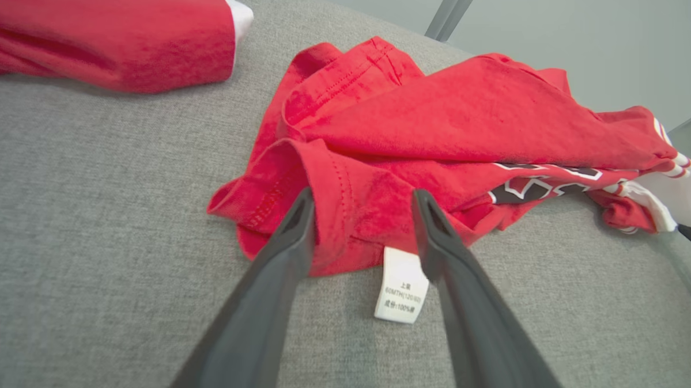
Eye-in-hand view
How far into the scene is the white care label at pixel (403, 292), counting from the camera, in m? I'd say 0.125 metres.
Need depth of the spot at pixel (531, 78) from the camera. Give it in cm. Close to 16.3 centimetres.
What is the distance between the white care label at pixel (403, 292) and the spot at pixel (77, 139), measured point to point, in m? I get 0.157 metres.
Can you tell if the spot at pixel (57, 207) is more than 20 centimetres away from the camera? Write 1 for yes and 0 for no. 0
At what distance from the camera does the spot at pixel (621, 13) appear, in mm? Estimated at 555 millimetres.
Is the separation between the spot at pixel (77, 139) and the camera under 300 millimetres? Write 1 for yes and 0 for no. 1
